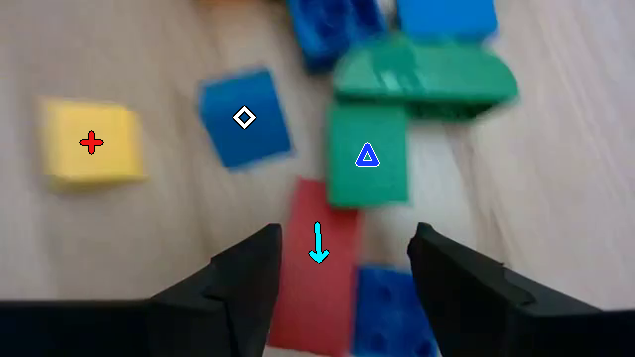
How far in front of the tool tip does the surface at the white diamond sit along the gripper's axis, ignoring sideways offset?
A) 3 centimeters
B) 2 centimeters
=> A) 3 centimeters
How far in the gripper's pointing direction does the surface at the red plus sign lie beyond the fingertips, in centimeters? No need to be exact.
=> 3 centimeters
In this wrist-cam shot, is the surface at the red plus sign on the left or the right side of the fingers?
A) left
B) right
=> A) left
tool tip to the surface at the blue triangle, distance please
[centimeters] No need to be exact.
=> 3 centimeters
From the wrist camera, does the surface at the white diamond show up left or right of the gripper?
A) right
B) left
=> B) left
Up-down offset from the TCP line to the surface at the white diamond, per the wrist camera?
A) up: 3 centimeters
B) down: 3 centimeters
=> A) up: 3 centimeters
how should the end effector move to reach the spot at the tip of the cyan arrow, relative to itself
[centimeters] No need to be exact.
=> left: 1 centimeter / down: 1 centimeter / back: 0 centimeters
